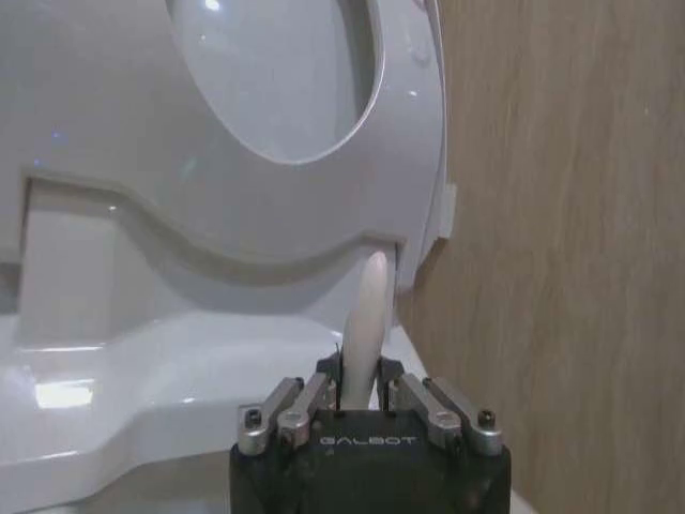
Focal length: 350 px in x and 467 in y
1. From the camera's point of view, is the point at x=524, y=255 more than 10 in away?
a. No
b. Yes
b
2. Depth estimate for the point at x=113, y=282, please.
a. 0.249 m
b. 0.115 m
a
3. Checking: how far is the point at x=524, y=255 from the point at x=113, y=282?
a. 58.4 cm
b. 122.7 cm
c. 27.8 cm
a
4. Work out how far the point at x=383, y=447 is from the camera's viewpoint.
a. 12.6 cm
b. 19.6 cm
a
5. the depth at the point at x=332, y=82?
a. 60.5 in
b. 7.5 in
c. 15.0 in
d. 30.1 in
c
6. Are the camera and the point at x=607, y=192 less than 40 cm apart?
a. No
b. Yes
a
